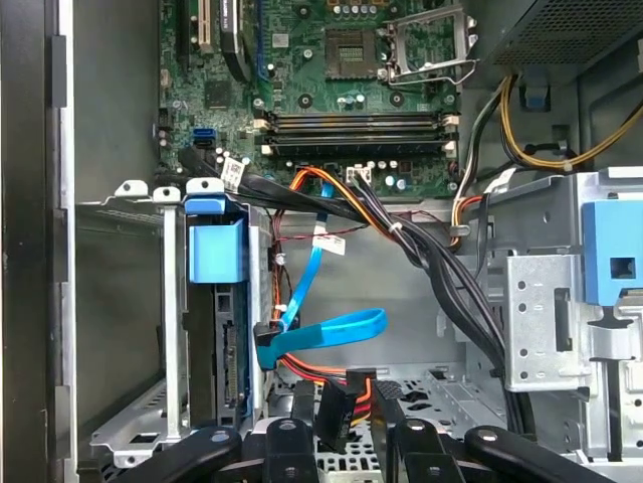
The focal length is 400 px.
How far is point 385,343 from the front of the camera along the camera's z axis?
338 millimetres

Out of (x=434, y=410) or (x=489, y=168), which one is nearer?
(x=434, y=410)

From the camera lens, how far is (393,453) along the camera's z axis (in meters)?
0.111

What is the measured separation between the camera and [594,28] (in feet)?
0.828

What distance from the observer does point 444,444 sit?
11.4cm

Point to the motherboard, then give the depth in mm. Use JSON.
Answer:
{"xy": [343, 91], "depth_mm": 325}

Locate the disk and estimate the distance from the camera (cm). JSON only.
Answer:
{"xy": [228, 352], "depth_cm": 18.7}

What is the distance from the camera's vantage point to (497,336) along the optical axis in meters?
0.212

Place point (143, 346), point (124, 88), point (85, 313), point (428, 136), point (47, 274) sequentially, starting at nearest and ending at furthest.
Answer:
1. point (47, 274)
2. point (85, 313)
3. point (124, 88)
4. point (143, 346)
5. point (428, 136)

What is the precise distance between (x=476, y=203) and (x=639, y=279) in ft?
0.405

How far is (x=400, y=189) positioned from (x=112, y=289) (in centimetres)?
21.9

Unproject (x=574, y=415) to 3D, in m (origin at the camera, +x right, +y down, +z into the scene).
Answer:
(0.121, 0.080, 0.186)

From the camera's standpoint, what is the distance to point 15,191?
0.543 feet

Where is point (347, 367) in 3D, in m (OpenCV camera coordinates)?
(0.024, 0.103, 0.338)

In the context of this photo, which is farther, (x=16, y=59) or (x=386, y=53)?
(x=386, y=53)

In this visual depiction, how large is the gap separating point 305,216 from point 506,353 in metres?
0.162

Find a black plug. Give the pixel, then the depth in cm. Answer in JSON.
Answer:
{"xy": [339, 397], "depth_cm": 15.2}

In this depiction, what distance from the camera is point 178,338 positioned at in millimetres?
186

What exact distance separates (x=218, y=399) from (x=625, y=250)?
192 mm

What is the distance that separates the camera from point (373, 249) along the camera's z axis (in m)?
0.341

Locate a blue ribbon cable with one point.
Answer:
(333, 327)
